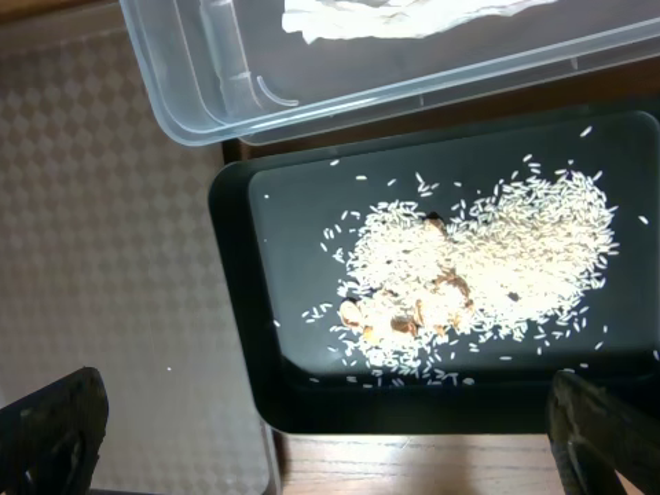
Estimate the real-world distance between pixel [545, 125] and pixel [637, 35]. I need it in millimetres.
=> 61 mm
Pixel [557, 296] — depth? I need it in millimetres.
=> 281 mm
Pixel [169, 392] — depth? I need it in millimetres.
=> 365 mm
